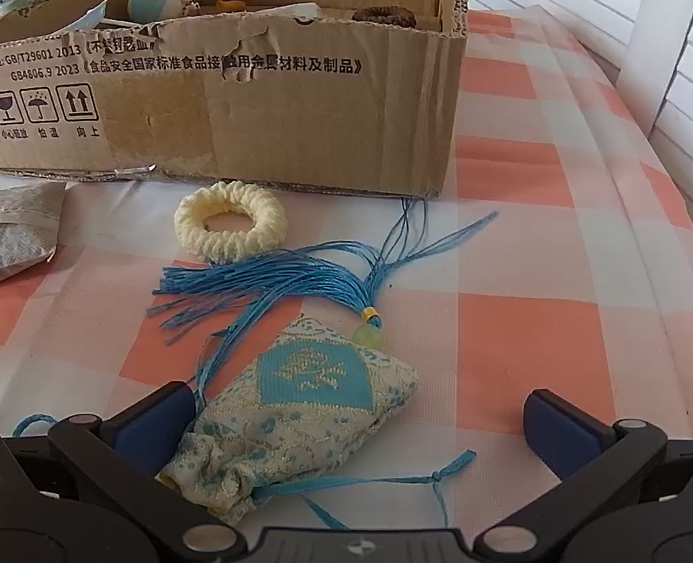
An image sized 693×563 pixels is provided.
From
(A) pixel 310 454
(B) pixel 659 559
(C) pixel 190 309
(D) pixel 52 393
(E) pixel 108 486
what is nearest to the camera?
(B) pixel 659 559

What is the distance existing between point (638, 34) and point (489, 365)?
0.31m

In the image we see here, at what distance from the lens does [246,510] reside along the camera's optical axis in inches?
4.90

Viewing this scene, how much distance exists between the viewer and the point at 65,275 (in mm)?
189

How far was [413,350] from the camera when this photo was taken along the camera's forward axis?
16.9 cm

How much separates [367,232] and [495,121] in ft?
0.40

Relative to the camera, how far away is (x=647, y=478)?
0.07 m

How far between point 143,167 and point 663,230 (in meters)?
0.25

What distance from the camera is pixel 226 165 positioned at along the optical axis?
8.46 inches

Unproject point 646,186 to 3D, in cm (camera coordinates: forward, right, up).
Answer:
(23.5, 16.0, 5.0)

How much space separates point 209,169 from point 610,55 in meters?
0.38

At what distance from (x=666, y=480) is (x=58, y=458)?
0.11 meters

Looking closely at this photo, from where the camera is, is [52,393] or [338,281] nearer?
[52,393]

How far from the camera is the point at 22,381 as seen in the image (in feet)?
0.51

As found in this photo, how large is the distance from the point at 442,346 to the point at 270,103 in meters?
0.11

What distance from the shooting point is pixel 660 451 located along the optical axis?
7.7 cm

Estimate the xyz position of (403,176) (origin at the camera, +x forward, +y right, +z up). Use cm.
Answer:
(20.7, 2.4, 4.3)

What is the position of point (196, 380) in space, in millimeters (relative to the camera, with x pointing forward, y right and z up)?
(160, -49, -33)

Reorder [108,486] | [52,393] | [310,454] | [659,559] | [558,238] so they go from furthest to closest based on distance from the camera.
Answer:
[558,238] → [52,393] → [310,454] → [108,486] → [659,559]

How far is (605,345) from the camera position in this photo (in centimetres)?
16.8

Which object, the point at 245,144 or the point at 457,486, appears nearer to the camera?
the point at 457,486

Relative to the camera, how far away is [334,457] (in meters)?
0.13

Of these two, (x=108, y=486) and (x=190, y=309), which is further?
(x=190, y=309)
